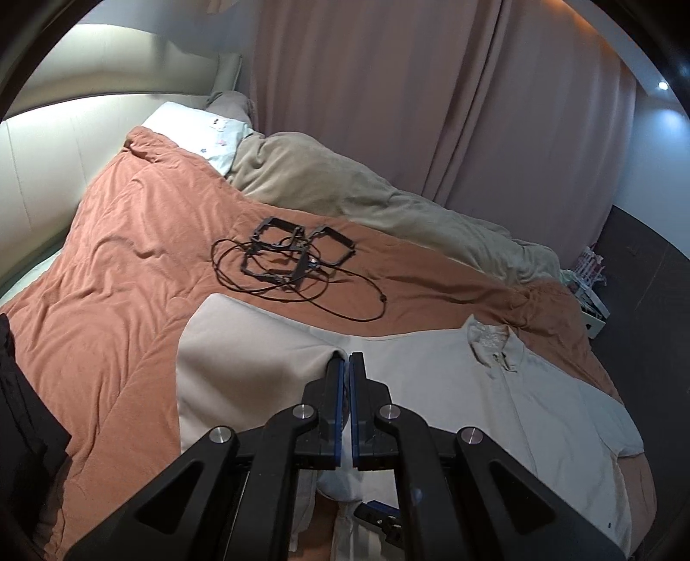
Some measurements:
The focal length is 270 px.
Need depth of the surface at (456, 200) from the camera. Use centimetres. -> Roughly 136.8cm.
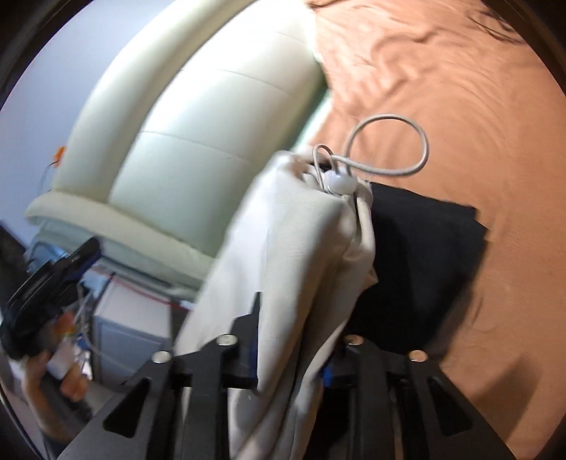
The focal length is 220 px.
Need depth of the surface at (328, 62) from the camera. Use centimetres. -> Roughly 41.9cm.
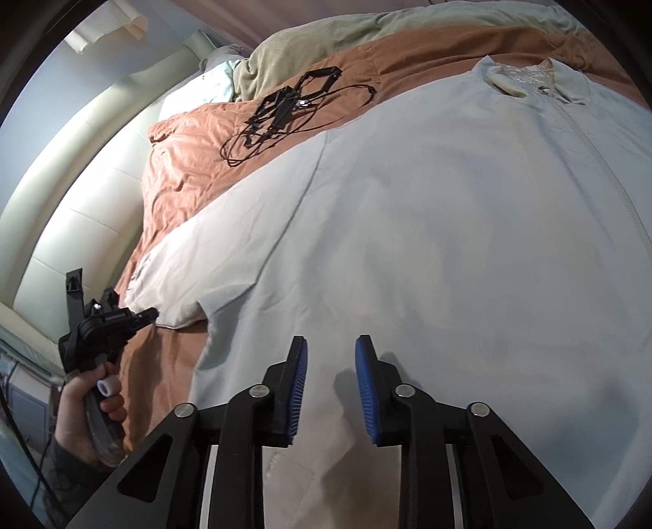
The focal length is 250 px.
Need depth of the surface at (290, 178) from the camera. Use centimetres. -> Roughly 27.9cm.
